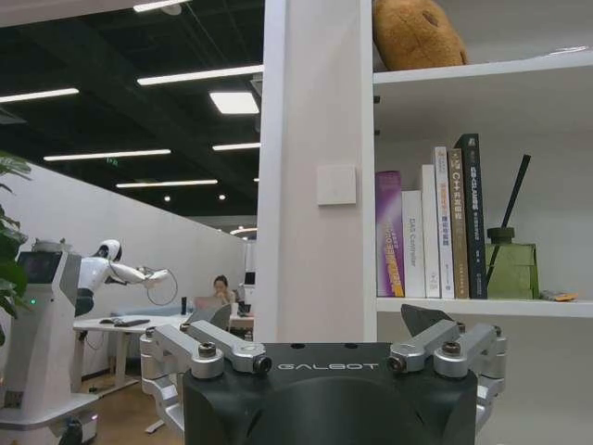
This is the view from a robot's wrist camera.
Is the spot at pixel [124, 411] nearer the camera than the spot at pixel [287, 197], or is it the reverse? spot at pixel [287, 197]
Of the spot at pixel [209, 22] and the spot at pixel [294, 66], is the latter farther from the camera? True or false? False
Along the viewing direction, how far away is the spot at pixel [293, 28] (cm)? 89
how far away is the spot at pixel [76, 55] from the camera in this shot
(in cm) 370
